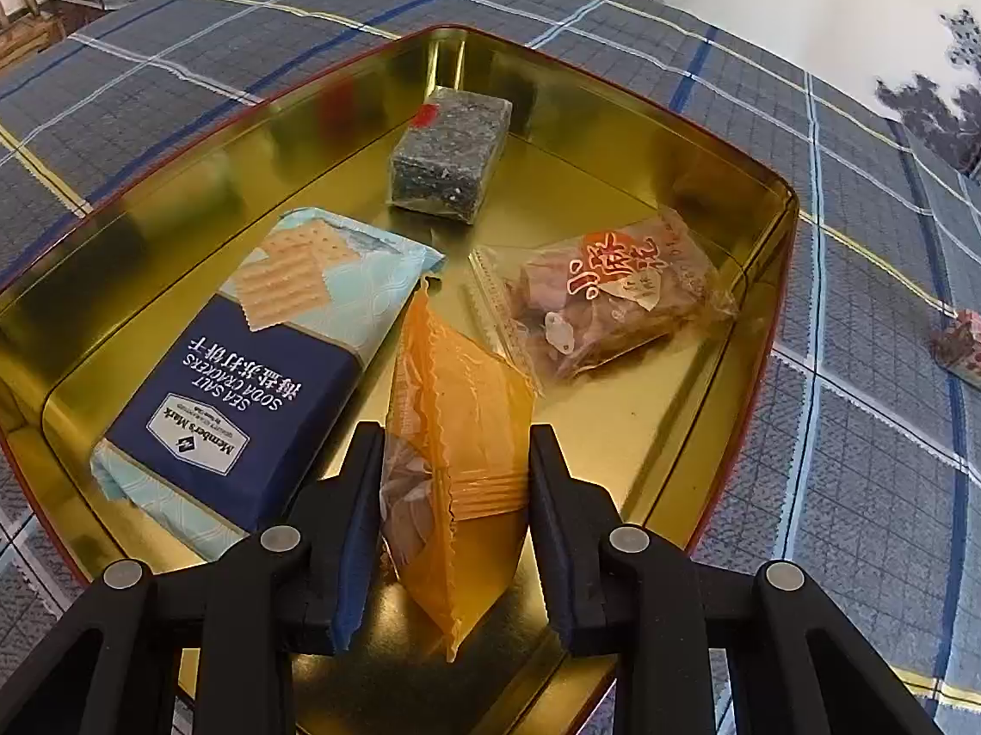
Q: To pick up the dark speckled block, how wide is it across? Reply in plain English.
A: Something like 3.7 cm.
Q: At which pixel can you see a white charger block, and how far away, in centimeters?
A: There isn't a white charger block in this view.
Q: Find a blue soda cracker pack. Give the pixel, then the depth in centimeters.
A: (243, 382), 13.9 cm
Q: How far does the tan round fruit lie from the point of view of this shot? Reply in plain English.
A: The camera can't see the tan round fruit from here.
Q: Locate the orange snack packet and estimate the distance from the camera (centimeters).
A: (459, 407), 10.3 cm
